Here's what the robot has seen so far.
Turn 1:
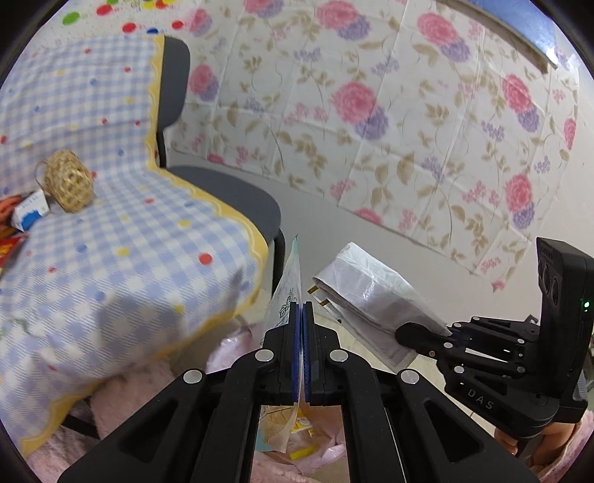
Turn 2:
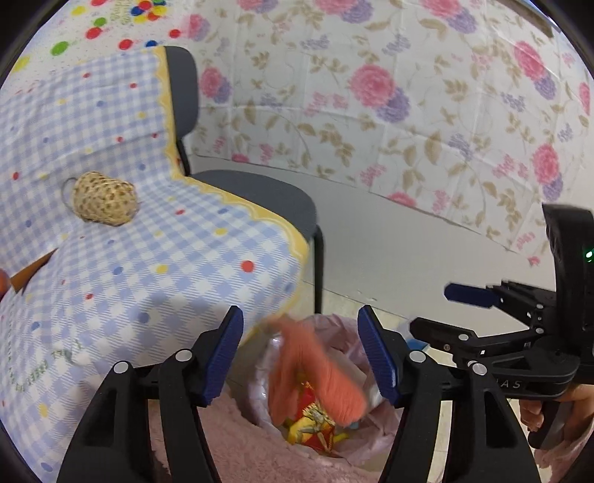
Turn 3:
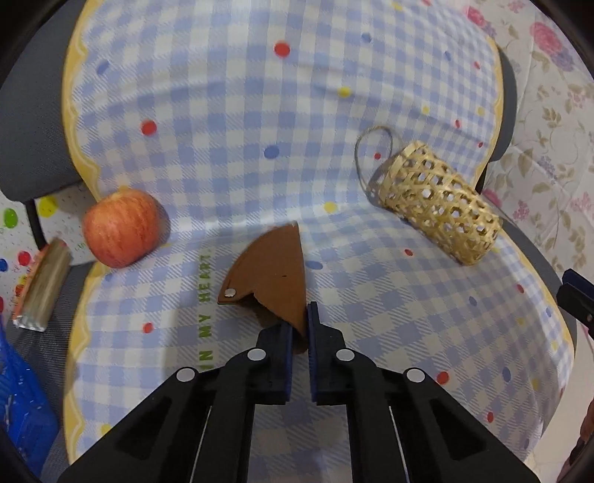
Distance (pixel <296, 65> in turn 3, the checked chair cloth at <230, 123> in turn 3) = 7.5 centimetres
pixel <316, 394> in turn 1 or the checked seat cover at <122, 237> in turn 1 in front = pixel <316, 394> in turn 1
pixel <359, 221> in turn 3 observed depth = 23.7 centimetres
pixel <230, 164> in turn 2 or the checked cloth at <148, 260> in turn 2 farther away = pixel <230, 164> in turn 2
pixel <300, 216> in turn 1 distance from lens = 65.1 centimetres
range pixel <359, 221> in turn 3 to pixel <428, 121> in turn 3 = 16.0 centimetres
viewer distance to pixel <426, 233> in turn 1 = 53.8 centimetres
